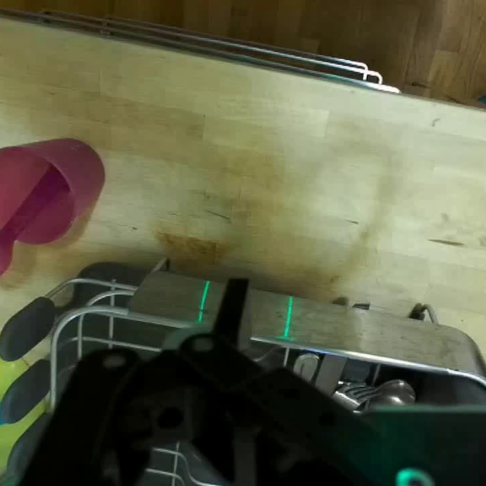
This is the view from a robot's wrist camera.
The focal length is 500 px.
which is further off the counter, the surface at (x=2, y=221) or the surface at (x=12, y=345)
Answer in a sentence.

It's the surface at (x=12, y=345).

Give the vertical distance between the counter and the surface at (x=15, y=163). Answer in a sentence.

Its height is 63 millimetres.

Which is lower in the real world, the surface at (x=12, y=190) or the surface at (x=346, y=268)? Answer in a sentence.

It's the surface at (x=346, y=268).

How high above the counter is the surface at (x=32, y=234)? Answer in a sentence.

Its height is 79 millimetres.

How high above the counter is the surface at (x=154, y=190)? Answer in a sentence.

It's 0 millimetres up.

